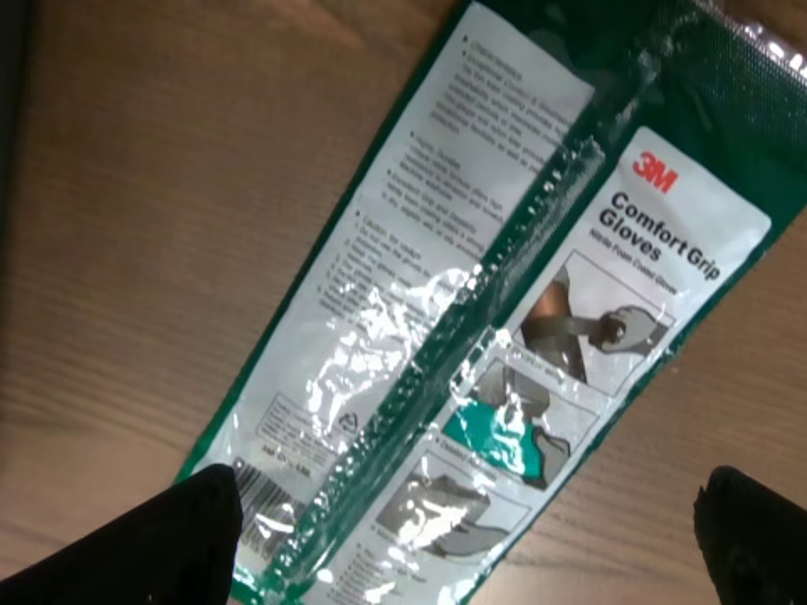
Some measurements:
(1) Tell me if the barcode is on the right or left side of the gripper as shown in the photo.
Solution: left
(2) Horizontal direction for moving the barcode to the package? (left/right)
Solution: right
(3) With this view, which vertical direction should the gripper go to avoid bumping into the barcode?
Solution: up
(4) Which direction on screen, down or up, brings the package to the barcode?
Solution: down
